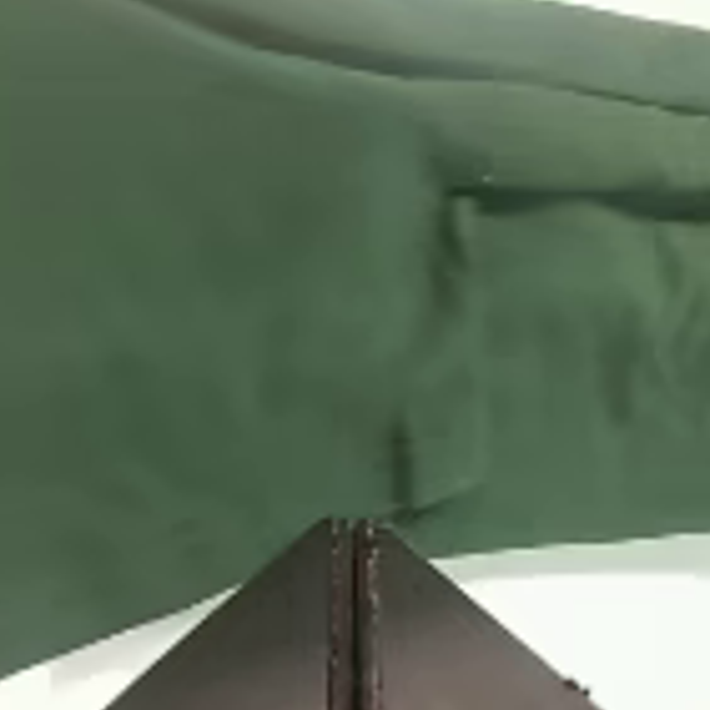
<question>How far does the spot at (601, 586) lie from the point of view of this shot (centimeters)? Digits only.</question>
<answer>38.2</answer>
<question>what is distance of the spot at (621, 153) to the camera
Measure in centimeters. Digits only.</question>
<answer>37.2</answer>
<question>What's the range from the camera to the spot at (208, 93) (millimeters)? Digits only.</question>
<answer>308</answer>
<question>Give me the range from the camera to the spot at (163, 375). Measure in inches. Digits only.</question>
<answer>11.9</answer>
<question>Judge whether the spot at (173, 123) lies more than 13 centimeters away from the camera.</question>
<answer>yes</answer>
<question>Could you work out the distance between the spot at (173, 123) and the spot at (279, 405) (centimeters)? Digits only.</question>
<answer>7.7</answer>
